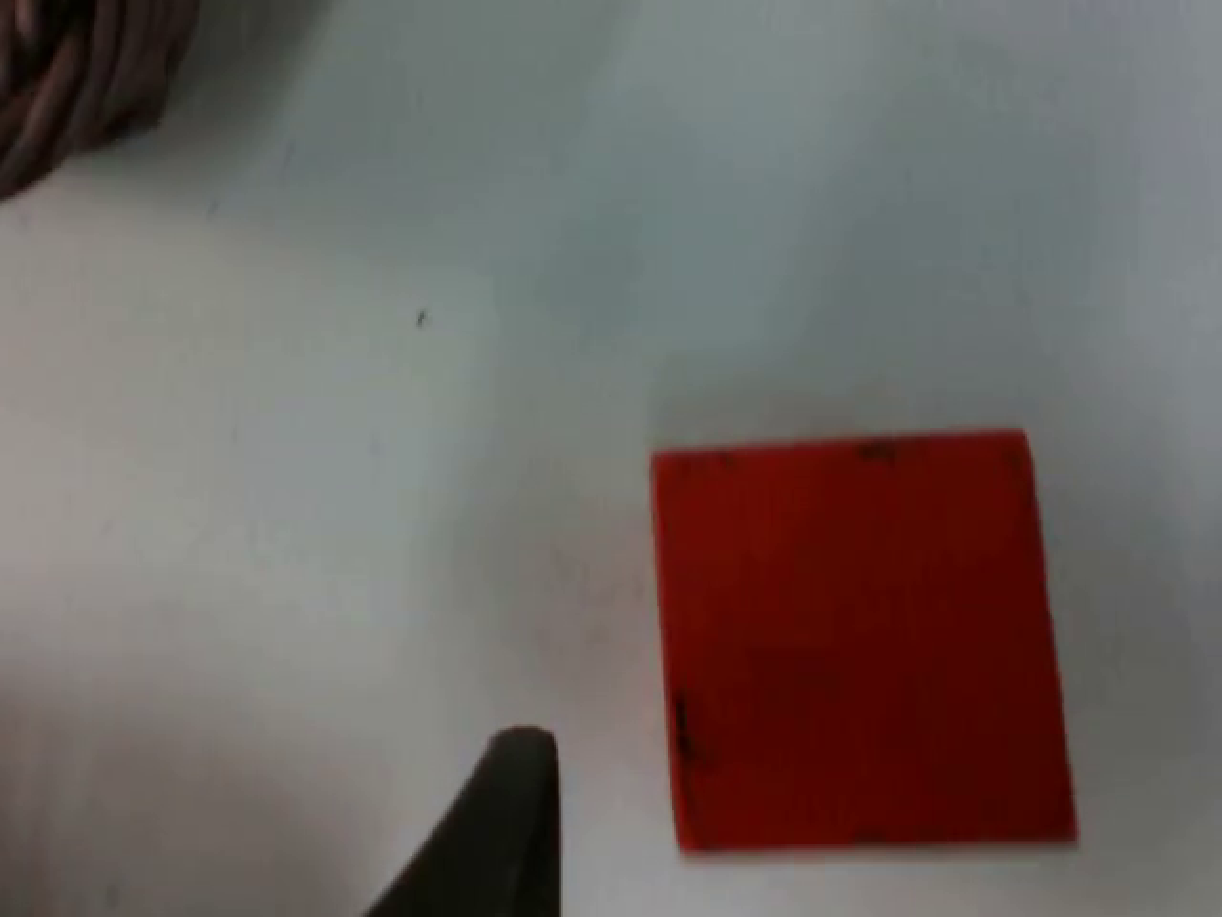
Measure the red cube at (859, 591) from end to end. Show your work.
True size ~ 5.1 cm
Endpoints: (850, 441), (876, 844)
Apparent size = sqrt((876 - 850)**2 + (844 - 441)**2) = 404 px
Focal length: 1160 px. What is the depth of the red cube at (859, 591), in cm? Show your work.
Distance from the camera = focal length * true size / apparent size = 1160 * 5.1 / 404 = 14.6 cm
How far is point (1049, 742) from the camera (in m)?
0.147
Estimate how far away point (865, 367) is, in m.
0.205
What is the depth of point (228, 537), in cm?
20.6
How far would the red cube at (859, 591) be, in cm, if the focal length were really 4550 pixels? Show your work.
Distance from the camera = focal length * true size / apparent size = 4550 * 5.1 / 404 = 57.4 cm
